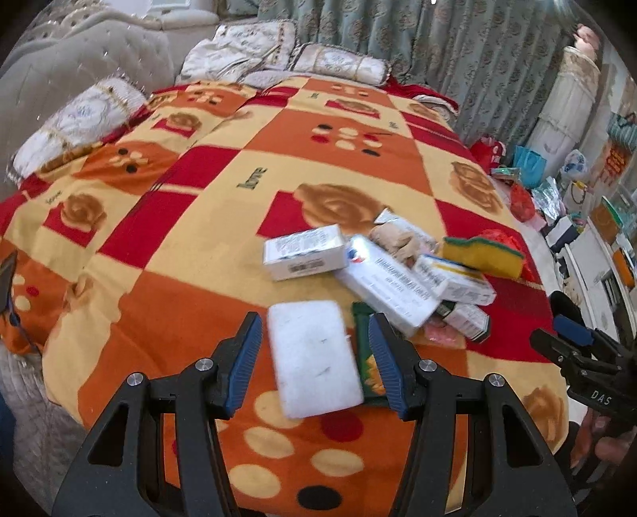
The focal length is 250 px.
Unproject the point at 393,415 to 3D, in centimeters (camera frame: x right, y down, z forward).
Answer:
(6.5, 12.8, 16.6)

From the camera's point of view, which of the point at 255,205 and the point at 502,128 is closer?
the point at 255,205

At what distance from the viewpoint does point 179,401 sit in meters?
0.057

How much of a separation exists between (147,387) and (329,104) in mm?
731

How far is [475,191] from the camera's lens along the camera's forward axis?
42.8 centimetres

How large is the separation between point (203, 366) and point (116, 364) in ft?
0.545

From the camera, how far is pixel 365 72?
1210 mm

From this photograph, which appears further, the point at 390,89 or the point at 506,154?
the point at 506,154

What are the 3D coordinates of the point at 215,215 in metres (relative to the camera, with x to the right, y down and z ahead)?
(-0.121, -0.054, 0.277)

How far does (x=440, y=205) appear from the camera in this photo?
0.362 metres

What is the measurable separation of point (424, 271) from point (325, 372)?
120 millimetres

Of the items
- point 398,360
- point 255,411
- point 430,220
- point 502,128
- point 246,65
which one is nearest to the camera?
point 398,360

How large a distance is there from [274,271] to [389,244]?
0.113 meters

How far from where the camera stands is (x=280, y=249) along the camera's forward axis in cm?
21.9

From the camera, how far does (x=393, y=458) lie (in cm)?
14.2

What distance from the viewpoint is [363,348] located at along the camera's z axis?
194 millimetres

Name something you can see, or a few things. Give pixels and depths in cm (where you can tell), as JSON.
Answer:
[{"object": "green snack packet", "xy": [368, 358]}, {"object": "long white carton", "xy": [388, 288], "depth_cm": 20.7}, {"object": "white foam block", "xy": [315, 358], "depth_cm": 16.3}]

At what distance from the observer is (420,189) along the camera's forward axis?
0.380m
